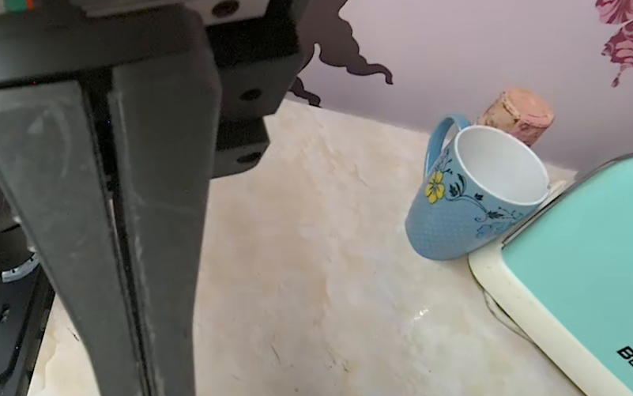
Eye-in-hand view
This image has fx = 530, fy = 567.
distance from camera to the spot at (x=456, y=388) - 484 mm
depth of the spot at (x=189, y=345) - 97 mm
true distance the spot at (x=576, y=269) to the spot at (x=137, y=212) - 465 mm
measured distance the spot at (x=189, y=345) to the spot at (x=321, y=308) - 386 mm
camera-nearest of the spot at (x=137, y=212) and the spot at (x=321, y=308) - The spot at (x=137, y=212)
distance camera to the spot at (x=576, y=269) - 497 mm
